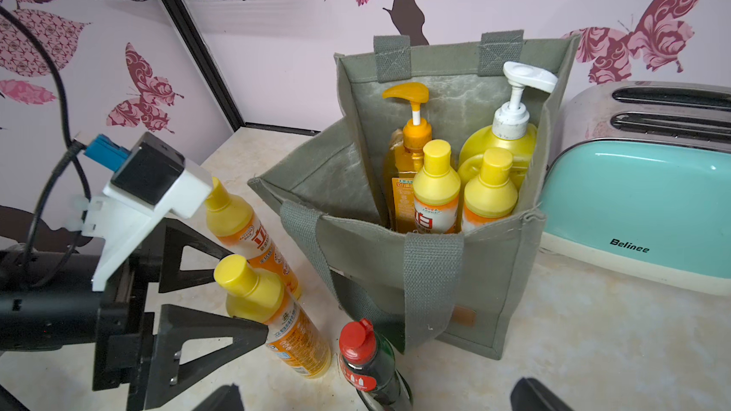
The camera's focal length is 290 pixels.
1. Can you tell me whether the orange pump bottle at <407, 157> or the small orange bottle at <267, 309> is closer to the gripper's fingertips? Return JSON.
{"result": "small orange bottle"}
2. I need the gripper to get away from the yellow pump bottle at <503, 139>. In the image, should it go down or up? Return JSON.
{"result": "down"}
3. Compared with the small orange bottle at <267, 309>, is the yellow pump bottle at <503, 139> further right or left in the photo? Return JSON.
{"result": "right"}
4. Suppose the gripper extends 0.2 m forward. Do the fingertips end up beyond the point level with the yellow pump bottle at <503, 139>? Return JSON.
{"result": false}
